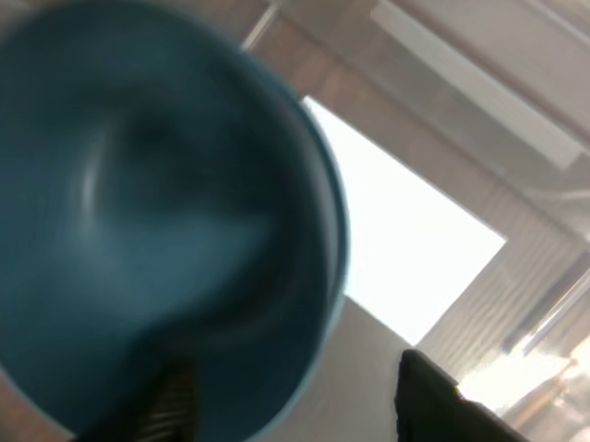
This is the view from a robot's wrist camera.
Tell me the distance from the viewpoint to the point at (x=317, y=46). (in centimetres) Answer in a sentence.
The image puts the point at (x=317, y=46) at a depth of 23.4 centimetres.

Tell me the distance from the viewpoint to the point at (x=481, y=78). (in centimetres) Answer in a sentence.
The image puts the point at (x=481, y=78) at a depth of 22.7 centimetres.

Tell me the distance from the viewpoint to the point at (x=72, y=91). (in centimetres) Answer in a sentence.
The image puts the point at (x=72, y=91) at a depth of 17.5 centimetres.

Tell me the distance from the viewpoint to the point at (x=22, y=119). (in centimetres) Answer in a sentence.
The image puts the point at (x=22, y=119) at a depth of 17.5 centimetres.

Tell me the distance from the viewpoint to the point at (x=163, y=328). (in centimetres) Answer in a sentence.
The image puts the point at (x=163, y=328) at a depth of 20.1 centimetres.

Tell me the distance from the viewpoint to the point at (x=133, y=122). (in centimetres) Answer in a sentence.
The image puts the point at (x=133, y=122) at a depth of 18.9 centimetres.

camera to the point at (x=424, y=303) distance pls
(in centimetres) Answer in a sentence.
The point at (x=424, y=303) is at a depth of 23.7 centimetres.

